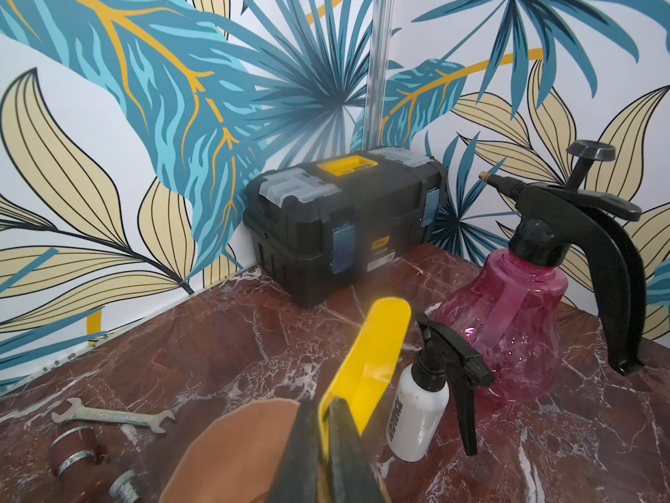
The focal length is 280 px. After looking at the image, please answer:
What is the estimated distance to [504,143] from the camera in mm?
581

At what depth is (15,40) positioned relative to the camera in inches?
11.04

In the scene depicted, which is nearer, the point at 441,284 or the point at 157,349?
the point at 157,349

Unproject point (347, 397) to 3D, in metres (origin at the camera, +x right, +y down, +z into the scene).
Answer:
(0.004, 0.048, 0.100)

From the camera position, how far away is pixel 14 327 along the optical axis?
357 mm

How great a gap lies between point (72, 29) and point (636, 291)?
62.6 cm

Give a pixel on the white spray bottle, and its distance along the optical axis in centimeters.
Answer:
(421, 418), 28.3 centimeters

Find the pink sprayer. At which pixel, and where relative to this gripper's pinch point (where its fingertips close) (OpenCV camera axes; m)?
(516, 325), offset (0.212, 0.030, 0.239)

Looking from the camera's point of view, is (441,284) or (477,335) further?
(441,284)

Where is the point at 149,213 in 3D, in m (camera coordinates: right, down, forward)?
(-0.299, -0.056, 0.437)

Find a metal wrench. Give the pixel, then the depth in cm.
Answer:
[112, 416], 33.3 cm

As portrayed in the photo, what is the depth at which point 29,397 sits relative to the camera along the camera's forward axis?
345 mm

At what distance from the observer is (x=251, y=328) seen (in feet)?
1.504

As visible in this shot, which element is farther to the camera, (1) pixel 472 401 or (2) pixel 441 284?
(2) pixel 441 284

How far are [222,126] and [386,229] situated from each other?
0.343 meters

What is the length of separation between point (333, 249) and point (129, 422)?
0.337m

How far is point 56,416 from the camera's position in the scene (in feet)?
1.067

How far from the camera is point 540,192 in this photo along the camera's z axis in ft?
0.947

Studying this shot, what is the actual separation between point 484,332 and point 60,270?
0.571 meters

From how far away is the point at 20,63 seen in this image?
11.33 inches
